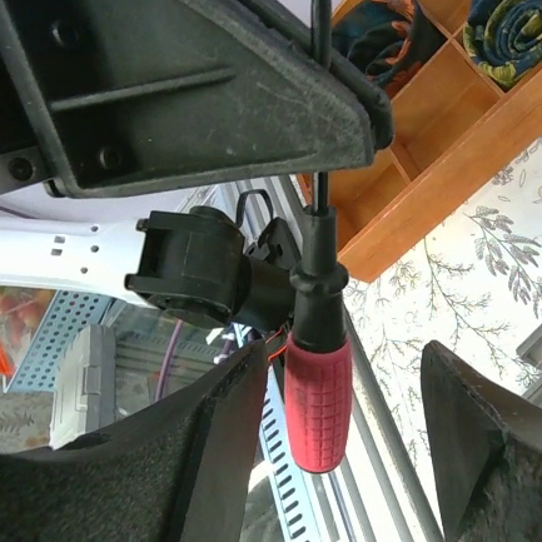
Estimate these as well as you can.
Imagine someone sliding the wooden tray at (447, 112) over to the ribbed pink handle. Right or left, in the image?
Left.
Tell me whether the dark patterned cloth at (386, 36) needs to go down or up in the image to reach the ribbed pink handle.
Down.
Relative to the gripper, is the dark patterned cloth at (386, 36) on the right or the left in this photo?
Right.
In this wrist-camera image, is the ribbed pink handle farther from the camera than the wooden tray at (447, 112) or closer to it?
Closer.
When the ribbed pink handle is the comparison point, does the dark patterned cloth at (386, 36) sit closer to the camera or farther from it?
Farther.
Which direction in the image, down or up, should the wooden tray at (447, 112) be moved toward the ribbed pink handle?
Down.
